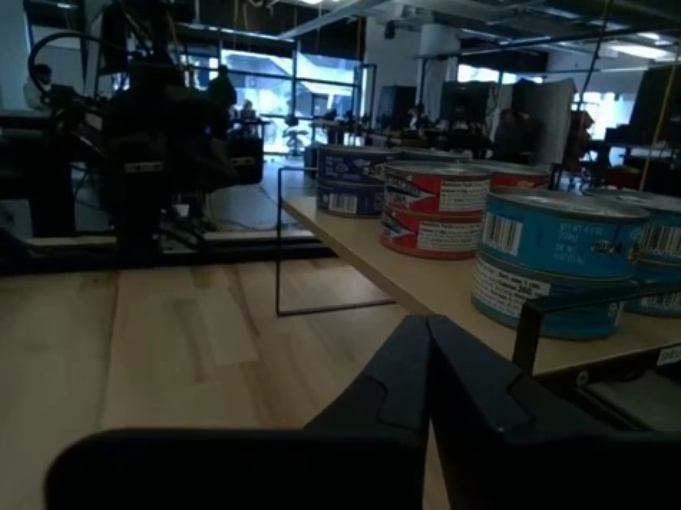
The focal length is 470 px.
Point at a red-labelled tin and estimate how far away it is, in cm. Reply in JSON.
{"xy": [417, 235], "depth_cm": 34.2}
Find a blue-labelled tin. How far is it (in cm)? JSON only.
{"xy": [561, 232], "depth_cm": 21.6}
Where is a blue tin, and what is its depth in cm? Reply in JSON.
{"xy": [508, 285], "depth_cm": 23.6}
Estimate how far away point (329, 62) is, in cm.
441.2
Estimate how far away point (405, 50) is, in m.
4.459
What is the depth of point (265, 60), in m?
4.298
